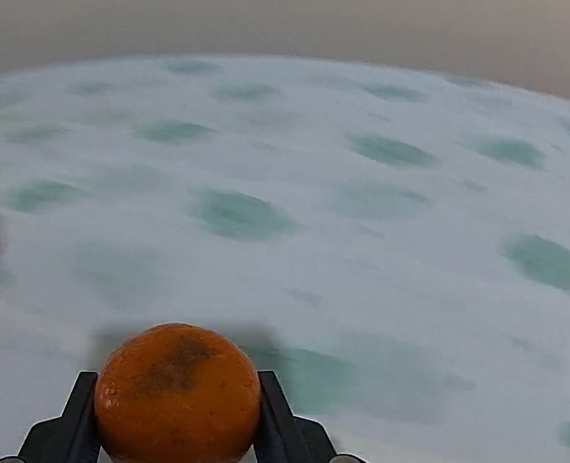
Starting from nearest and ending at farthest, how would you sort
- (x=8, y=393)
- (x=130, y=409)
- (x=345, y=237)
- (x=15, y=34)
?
(x=130, y=409), (x=8, y=393), (x=345, y=237), (x=15, y=34)

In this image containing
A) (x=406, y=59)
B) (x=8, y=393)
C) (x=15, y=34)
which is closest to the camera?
(x=8, y=393)

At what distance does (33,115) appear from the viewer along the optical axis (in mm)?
448

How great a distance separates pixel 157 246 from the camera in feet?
0.849

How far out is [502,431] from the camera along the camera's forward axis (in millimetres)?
166

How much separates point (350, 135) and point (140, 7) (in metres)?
0.587

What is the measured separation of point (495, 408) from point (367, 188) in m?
0.173

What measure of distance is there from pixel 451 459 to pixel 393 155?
238mm

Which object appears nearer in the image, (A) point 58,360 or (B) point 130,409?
(B) point 130,409

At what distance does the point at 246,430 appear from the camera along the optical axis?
0.317 feet

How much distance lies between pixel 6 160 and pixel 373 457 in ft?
1.307

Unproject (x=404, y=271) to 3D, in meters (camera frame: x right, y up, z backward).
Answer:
(0.068, -0.021, -0.243)

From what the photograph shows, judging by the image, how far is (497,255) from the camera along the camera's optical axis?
0.253 m

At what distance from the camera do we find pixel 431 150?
350mm

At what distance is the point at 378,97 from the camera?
431 millimetres

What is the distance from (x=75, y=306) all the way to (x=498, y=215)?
27.8cm

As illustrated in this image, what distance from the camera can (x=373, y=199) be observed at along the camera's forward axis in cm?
29.5

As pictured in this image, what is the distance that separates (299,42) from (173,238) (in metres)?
0.562

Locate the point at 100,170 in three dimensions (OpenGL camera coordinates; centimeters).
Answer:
(-14.6, 5.1, -33.1)

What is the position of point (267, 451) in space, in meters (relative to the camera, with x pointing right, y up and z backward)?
(-0.002, -0.050, -0.092)

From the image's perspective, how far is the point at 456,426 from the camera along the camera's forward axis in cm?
16.9

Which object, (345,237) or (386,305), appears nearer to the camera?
(386,305)

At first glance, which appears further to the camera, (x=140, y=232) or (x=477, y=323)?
(x=140, y=232)
